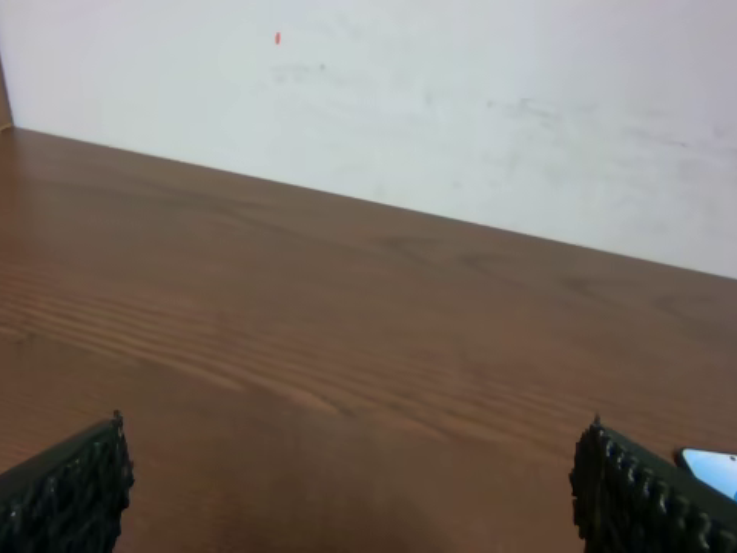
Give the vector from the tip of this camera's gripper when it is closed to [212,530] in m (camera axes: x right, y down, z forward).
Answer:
(-0.075, 0.092, 0.149)

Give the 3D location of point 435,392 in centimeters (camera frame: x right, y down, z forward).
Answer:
(4.7, 8.2, 35.5)

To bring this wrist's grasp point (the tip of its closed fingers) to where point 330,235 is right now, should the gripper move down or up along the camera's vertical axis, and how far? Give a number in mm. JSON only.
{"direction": "up", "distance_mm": 77}

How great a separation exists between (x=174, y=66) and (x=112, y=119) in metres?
0.115

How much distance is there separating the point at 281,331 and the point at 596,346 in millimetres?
271

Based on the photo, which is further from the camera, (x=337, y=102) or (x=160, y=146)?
(x=160, y=146)

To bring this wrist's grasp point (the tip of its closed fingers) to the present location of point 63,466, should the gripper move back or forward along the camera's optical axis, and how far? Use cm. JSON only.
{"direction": "back", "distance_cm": 1.7}

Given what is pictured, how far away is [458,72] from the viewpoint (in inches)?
21.22

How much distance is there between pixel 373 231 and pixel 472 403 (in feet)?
0.842

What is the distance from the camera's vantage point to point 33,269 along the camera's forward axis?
0.400 meters

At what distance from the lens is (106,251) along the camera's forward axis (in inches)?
17.27

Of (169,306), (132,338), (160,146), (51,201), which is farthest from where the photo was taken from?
(160,146)

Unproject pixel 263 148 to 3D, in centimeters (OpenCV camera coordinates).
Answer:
(-13.0, -15.8, 61.4)

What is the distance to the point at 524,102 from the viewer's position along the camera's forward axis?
0.543m

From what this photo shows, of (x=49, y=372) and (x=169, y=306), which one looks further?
(x=169, y=306)

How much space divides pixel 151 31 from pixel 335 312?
1.359 feet

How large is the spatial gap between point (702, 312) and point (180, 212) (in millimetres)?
555

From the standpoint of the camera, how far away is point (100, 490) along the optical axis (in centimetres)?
8.9

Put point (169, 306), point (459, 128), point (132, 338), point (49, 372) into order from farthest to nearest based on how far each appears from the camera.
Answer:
point (459, 128), point (169, 306), point (132, 338), point (49, 372)

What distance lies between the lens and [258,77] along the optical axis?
1.884 feet

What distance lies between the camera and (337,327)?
399 mm

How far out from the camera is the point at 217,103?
59.7cm

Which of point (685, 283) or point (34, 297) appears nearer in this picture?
point (34, 297)

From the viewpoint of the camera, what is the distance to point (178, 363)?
33.7 centimetres

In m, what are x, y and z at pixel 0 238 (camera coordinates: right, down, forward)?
(-0.324, -0.033, 0.429)

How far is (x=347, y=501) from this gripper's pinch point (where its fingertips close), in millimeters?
197

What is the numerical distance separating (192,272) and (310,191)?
235 mm
